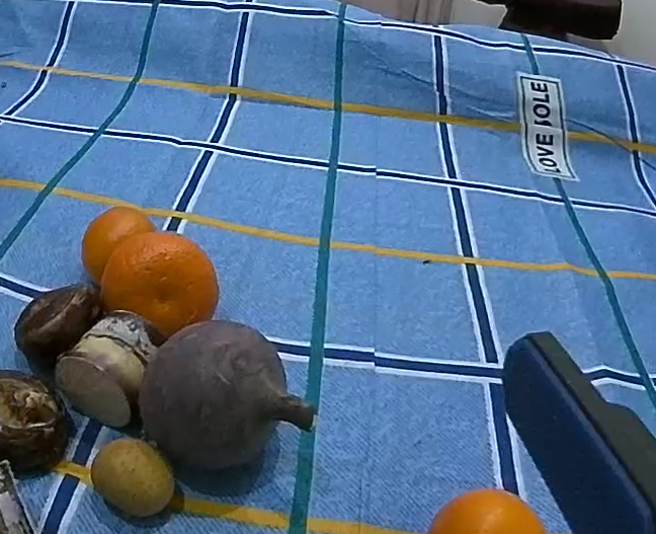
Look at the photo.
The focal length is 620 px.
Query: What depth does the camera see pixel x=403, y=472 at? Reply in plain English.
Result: Along the camera's viewing axis, pixel x=403, y=472 is 216 mm out.
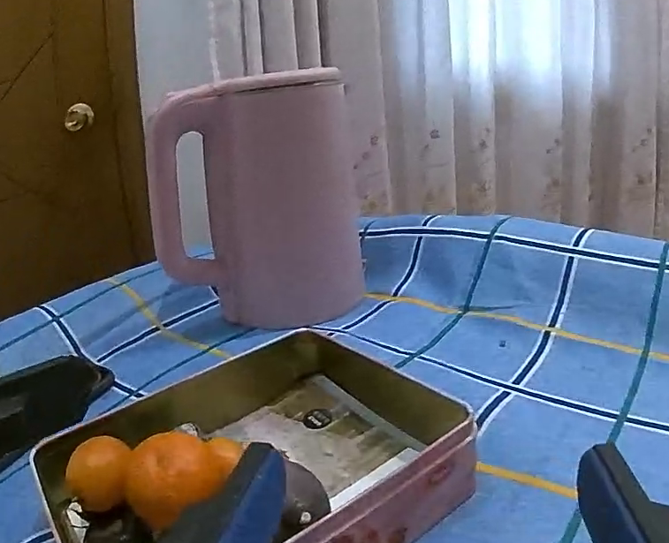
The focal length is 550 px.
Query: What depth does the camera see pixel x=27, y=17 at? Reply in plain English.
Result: Along the camera's viewing axis, pixel x=27, y=17 is 881 mm out.
